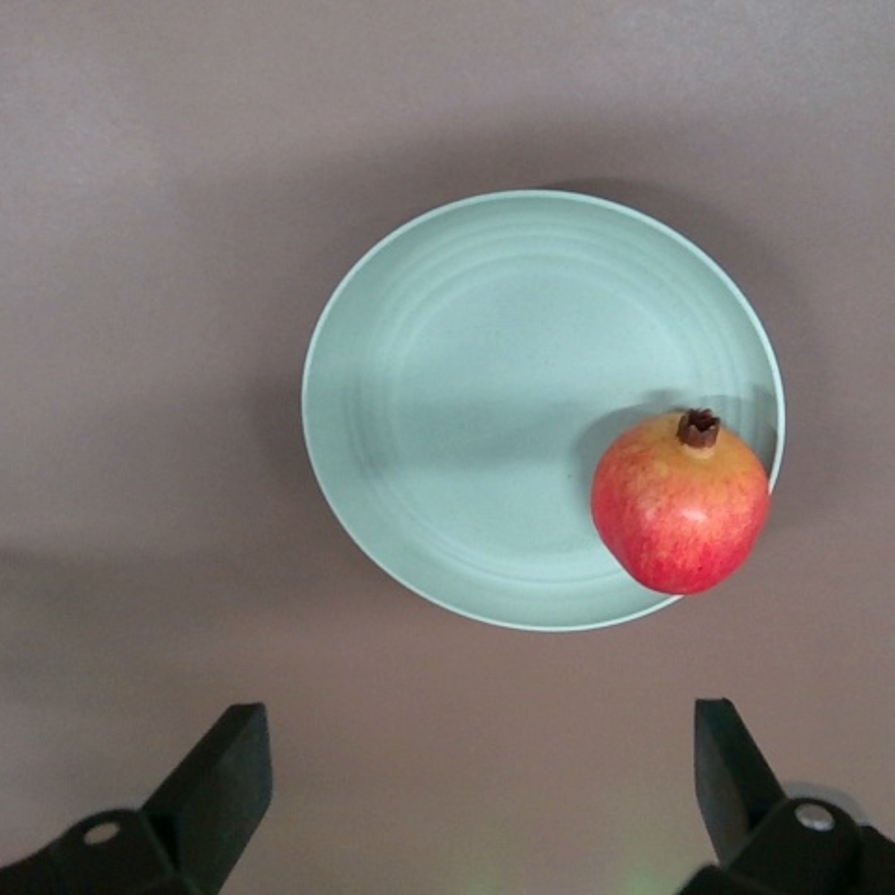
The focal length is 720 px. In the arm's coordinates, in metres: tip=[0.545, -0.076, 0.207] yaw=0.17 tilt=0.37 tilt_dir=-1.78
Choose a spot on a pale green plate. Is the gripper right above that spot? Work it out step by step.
Pale green plate: pixel (511, 327)
Where the gripper would land: (561, 387)
Gap right in the picture ~ -0.023 m
Gap up in the picture ~ 0.029 m
Picture right, in the arm's axes = (cos(yaw), sin(yaw)) = (cos(0.17), sin(0.17)) = (0.986, 0.169)
Picture up, in the arm's axes = (-sin(yaw), cos(yaw)) = (-0.169, 0.986)
Move = gap right * picture right + gap up * picture up = -0.023 * (0.986, 0.169) + 0.029 * (-0.169, 0.986) = (-0.028, 0.025) m
Target = tip + move = (0.545, -0.076) + (-0.028, 0.025) = (0.517, -0.051) m
Length of the move = sqrt((-0.028)**2 + 0.025**2) = 0.038 m
Lined up (within 0.02 m)? 0.038 >= 0.02, so no
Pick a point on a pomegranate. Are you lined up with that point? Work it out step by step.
Pomegranate: pixel (681, 489)
Where the gripper would land: (561, 387)
Gap right in the picture ~ 0.054 m
Gap up in the picture ~ -0.016 m
Picture right, in the arm's axes = (cos(yaw), sin(yaw)) = (cos(0.17), sin(0.17)) = (0.986, 0.169)
Picture up, in the arm's axes = (-sin(yaw), cos(yaw)) = (-0.169, 0.986)
Move = gap right * picture right + gap up * picture up = 0.054 * (0.986, 0.169) + (-0.016) * (-0.169, 0.986) = (0.056, -0.007) m
Target = tip + move = (0.545, -0.076) + (0.056, -0.007) = (0.601, -0.083) m
Length of the move = sqrt(0.056**2 + (-0.007)**2) = 0.056 m
Lined up (within 0.02 m)? 0.056 >= 0.02, so no
